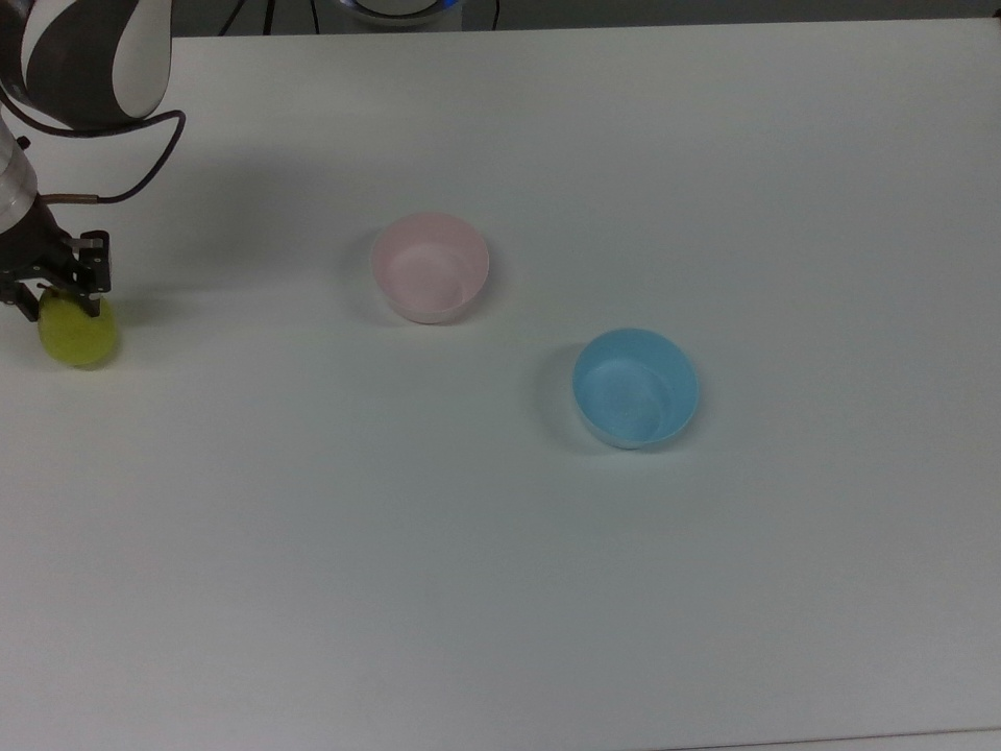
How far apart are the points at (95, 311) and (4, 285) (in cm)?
8.6
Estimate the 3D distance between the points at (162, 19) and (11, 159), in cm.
15.0
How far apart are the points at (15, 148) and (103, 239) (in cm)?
12.8
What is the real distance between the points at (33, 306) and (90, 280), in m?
0.081
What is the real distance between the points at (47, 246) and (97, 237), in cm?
4.8
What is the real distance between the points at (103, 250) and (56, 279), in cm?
5.0
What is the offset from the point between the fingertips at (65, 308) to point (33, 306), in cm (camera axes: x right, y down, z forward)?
-2.6, -0.1, -0.7
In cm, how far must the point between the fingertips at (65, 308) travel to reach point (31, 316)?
3.0
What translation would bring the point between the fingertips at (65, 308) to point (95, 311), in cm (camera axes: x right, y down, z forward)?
3.2, 0.4, -0.9
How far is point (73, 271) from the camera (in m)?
0.810
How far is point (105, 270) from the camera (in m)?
0.800
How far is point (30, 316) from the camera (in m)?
0.854
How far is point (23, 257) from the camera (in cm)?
73.0
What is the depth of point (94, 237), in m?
0.786
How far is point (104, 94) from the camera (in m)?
0.606
